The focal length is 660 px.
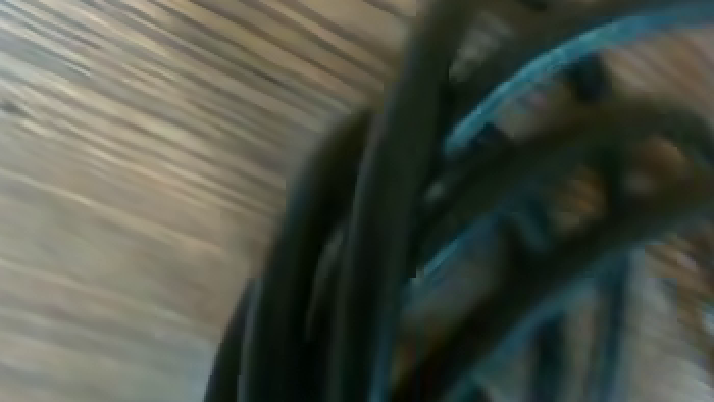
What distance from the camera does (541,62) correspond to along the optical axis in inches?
4.35

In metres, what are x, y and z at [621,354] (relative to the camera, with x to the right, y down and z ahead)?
(0.061, 0.036, 0.160)

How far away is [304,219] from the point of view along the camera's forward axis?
0.361 ft

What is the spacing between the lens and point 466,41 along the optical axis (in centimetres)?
11.0

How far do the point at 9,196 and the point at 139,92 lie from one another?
0.026m

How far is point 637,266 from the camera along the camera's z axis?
148mm

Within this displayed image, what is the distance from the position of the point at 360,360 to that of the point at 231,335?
0.109 ft

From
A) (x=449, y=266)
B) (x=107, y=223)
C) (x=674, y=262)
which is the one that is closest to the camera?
(x=107, y=223)

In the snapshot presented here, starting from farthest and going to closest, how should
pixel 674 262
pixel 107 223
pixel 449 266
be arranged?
pixel 674 262 → pixel 449 266 → pixel 107 223

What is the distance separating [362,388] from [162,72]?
0.055 metres

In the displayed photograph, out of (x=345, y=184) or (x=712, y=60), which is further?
(x=712, y=60)

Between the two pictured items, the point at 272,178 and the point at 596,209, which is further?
the point at 596,209

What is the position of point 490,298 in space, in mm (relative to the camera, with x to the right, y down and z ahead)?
(25, 19, 130)

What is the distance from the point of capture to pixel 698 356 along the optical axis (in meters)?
0.170

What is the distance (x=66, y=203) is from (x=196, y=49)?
1.24 inches

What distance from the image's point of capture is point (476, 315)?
0.129 meters

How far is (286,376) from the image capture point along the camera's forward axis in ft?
0.326

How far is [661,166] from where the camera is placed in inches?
5.38

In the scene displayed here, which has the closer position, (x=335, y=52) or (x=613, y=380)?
(x=335, y=52)

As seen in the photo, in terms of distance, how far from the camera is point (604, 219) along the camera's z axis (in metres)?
0.133

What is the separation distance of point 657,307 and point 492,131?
0.070 metres

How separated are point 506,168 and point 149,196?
0.060 meters

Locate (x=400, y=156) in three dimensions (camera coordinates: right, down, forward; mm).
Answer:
(6, -6, 100)
